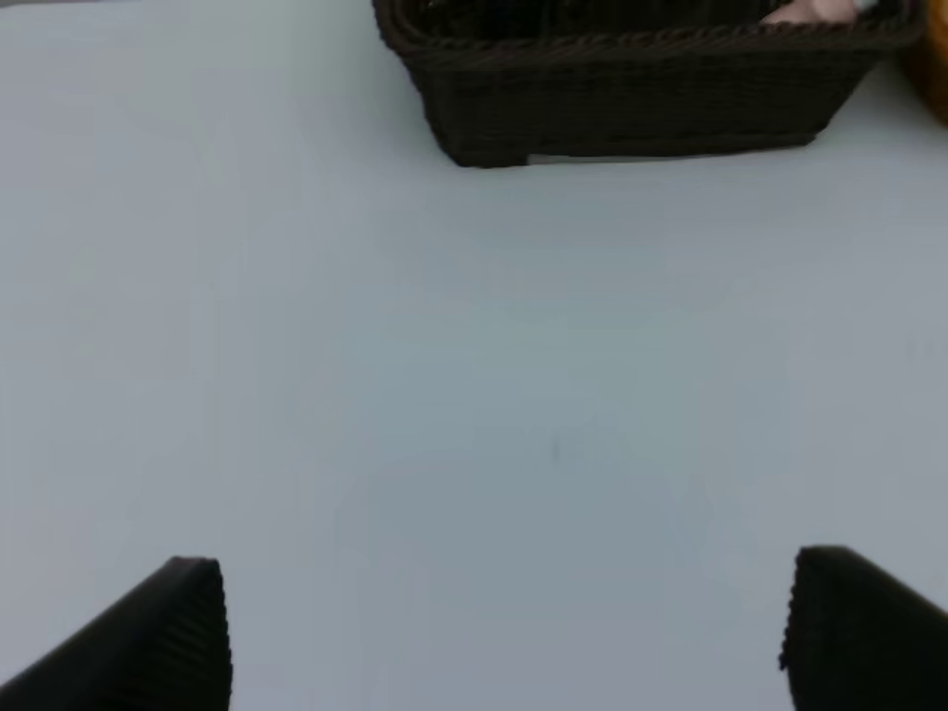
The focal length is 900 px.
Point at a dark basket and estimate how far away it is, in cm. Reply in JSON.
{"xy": [637, 98], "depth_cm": 48.7}
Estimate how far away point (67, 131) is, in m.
0.536
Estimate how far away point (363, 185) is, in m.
0.522
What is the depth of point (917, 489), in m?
0.426
